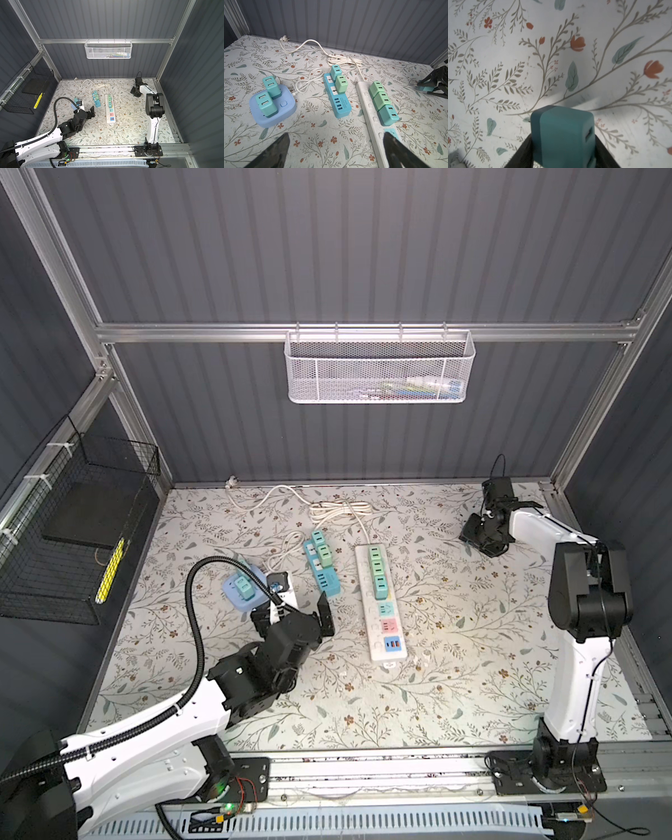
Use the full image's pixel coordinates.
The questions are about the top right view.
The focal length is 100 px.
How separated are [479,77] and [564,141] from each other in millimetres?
162

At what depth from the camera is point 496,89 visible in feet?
0.498

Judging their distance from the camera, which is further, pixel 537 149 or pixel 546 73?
pixel 546 73

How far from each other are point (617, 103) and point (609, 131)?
3.0cm

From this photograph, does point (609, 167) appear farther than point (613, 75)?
No

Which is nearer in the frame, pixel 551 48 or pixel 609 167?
pixel 609 167

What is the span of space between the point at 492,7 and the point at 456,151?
0.811 feet

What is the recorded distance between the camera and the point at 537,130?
7.8 cm

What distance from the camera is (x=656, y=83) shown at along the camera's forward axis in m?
0.091

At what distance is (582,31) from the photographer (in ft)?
0.345

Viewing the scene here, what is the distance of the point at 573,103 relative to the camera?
0.387 feet

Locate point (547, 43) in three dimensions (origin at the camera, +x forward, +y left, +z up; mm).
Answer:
(119, 14, 44)

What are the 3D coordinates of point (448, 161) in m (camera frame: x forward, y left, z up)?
(0.214, 0.221, -0.145)

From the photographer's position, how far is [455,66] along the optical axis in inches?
6.82

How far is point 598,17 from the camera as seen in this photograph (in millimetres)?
99

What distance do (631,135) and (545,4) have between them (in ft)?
0.528

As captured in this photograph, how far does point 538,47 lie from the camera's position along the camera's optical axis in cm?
12.3
